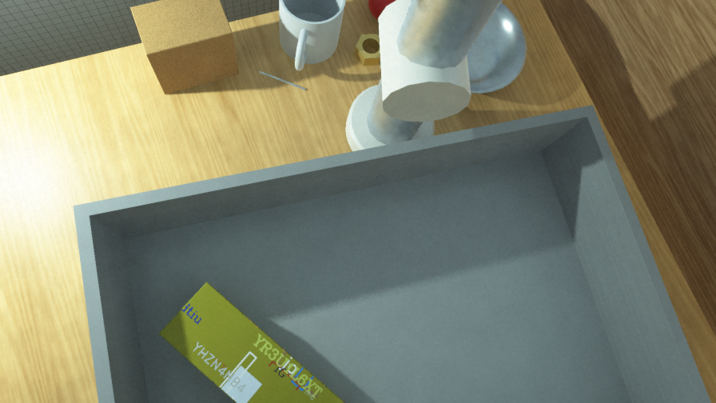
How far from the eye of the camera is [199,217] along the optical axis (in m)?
0.607

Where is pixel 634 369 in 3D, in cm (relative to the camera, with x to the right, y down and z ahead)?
(34.6, 21.0, 63.1)

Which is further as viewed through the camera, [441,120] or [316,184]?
[441,120]

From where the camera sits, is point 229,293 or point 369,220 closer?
point 229,293

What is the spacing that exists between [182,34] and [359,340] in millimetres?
423

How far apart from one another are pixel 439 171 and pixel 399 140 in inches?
3.30

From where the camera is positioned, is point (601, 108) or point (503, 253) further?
point (601, 108)

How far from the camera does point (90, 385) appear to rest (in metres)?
0.569

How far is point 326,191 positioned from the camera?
25.29 inches

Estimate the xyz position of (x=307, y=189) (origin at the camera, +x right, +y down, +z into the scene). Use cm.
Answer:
(-6.2, -1.4, 61.3)

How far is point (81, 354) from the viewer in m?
0.576

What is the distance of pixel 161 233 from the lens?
0.622 metres

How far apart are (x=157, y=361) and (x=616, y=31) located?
2.755 feet

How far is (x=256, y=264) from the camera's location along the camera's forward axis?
629mm

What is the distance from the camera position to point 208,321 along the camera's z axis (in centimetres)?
53.9

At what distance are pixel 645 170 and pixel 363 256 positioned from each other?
1.785 feet

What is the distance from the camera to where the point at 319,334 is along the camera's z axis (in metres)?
0.617

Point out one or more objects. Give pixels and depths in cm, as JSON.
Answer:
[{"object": "nut", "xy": [363, 54], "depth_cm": 71.2}, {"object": "mug", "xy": [310, 32], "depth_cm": 64.6}, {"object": "box", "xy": [186, 41], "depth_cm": 59.3}]
